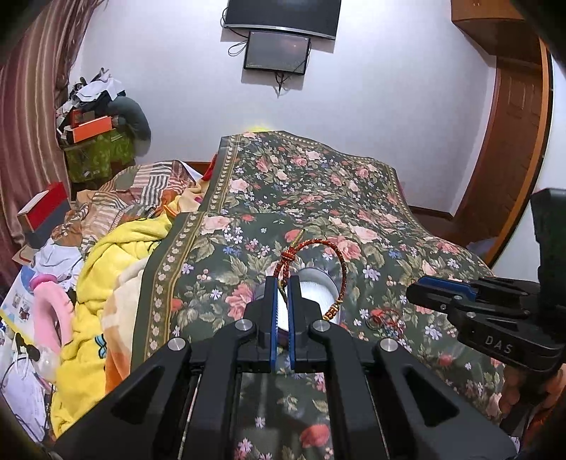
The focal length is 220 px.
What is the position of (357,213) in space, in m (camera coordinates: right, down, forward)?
(0.177, -0.034, 0.504)

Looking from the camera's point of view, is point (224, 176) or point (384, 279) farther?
point (224, 176)

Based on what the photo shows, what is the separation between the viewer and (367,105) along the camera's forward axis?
1344mm

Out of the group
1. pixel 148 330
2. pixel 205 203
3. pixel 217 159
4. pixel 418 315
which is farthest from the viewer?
pixel 217 159

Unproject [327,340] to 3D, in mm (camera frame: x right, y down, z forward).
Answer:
(16, 41, 71)

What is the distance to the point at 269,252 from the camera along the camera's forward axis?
0.317 meters

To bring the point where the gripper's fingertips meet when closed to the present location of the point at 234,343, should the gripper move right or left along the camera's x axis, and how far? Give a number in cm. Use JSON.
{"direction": "left", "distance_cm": 1.7}

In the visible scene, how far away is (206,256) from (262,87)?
54.42 inches

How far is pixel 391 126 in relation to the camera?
144.0 centimetres

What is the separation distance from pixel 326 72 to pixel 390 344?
161.5 centimetres

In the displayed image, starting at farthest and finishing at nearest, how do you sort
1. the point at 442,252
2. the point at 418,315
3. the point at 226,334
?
the point at 442,252
the point at 418,315
the point at 226,334

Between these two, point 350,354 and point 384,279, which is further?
point 384,279

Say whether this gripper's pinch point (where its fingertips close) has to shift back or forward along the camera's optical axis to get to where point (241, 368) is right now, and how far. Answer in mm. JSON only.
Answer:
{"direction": "back", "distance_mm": 64}

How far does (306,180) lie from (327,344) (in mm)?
642

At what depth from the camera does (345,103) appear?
52.87 inches

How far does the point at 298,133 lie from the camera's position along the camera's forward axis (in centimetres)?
147.2

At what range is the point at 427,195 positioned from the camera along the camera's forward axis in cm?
183.7

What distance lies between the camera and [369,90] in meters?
1.273

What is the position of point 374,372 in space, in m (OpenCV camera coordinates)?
(0.033, 0.052, 0.061)

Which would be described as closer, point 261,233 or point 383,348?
point 383,348

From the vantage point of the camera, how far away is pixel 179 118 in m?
1.311

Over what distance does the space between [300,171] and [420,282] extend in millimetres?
639

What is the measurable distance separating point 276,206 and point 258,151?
23.9 centimetres

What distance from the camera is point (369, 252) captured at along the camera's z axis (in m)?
0.327

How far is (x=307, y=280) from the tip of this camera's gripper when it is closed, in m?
0.135

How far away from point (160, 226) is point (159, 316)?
24.7 cm

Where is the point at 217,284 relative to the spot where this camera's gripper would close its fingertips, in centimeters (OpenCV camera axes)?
(-8.4, 3.6, 12.7)
